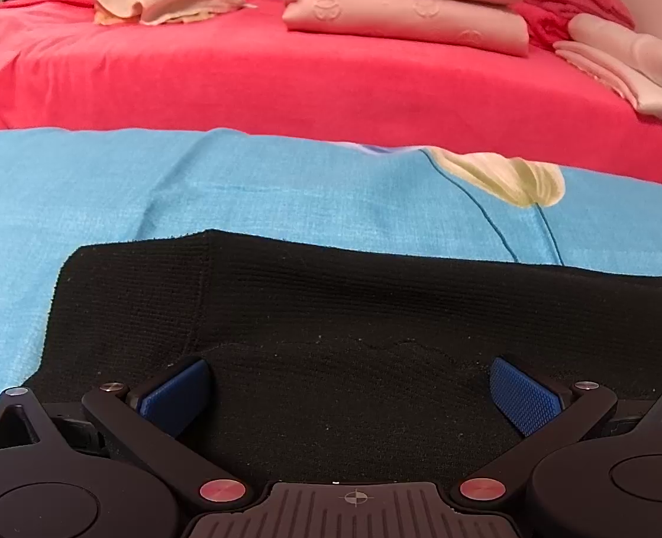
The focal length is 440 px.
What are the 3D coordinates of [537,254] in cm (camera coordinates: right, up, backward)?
(11.1, 0.7, -22.0)

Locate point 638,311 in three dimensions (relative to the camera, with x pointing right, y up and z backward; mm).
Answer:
(126, -19, -149)

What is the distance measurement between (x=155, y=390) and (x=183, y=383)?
0.014 meters

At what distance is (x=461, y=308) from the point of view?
0.546 ft

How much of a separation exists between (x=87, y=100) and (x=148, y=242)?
2.141ft

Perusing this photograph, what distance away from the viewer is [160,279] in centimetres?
17.3

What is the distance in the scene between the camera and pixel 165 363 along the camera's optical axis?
148 millimetres

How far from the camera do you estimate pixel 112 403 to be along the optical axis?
0.290 ft

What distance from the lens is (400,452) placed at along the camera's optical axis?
120 mm

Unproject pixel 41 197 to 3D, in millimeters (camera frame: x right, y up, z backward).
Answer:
(-182, 42, -230)

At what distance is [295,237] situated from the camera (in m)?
0.219

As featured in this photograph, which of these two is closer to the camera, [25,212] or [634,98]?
[25,212]

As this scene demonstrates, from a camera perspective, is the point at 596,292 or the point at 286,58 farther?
the point at 286,58

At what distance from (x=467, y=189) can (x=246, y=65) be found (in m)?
0.511

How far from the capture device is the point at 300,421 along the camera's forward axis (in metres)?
0.127

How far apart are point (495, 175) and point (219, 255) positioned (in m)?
0.198

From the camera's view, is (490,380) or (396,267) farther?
(396,267)

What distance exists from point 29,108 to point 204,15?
43.1cm

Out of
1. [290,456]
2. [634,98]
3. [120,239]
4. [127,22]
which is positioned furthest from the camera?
[127,22]

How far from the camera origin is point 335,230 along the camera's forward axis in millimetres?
225

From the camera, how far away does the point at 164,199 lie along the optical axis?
233 mm

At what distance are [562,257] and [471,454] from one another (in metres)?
0.142

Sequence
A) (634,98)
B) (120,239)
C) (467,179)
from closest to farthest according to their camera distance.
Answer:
(120,239)
(467,179)
(634,98)
